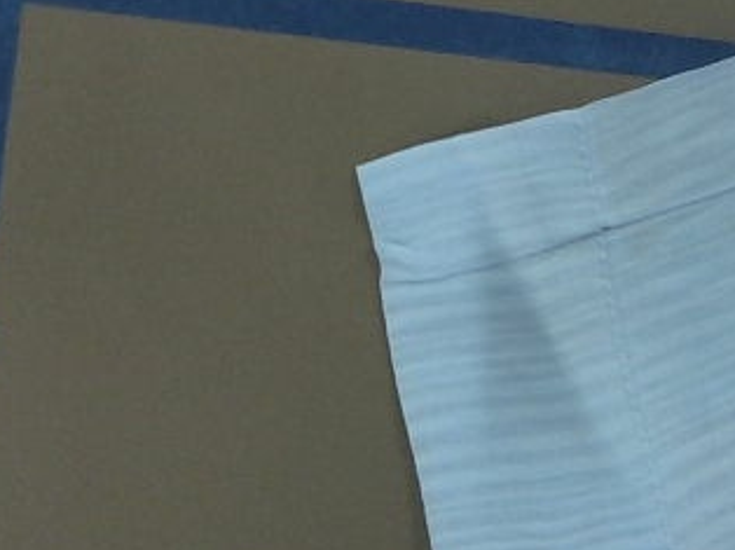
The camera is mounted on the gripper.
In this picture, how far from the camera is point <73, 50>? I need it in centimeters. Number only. 21.5
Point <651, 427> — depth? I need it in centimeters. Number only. 22.1
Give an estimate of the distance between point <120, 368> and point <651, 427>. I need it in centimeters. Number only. 10.6
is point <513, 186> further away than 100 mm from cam Yes.
